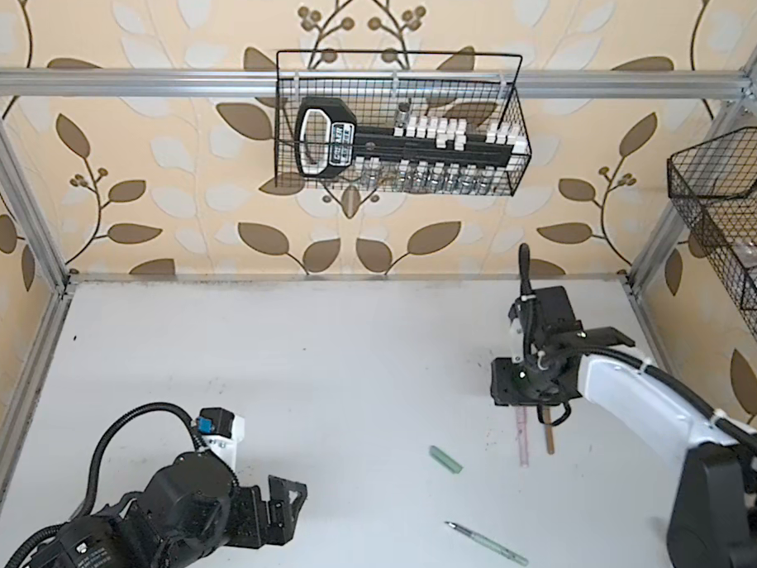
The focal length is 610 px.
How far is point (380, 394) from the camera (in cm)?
91.5
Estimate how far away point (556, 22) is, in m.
0.88
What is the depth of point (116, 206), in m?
1.13
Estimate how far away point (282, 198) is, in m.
1.12
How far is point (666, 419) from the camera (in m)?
0.54
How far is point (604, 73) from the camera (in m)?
0.92
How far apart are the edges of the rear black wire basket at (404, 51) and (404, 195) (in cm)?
22.8
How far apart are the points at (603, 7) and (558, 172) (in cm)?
26.9
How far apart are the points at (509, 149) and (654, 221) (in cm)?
48.6
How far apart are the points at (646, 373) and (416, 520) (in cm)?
43.1
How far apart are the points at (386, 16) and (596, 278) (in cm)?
68.3
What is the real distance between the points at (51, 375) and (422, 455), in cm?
67.1
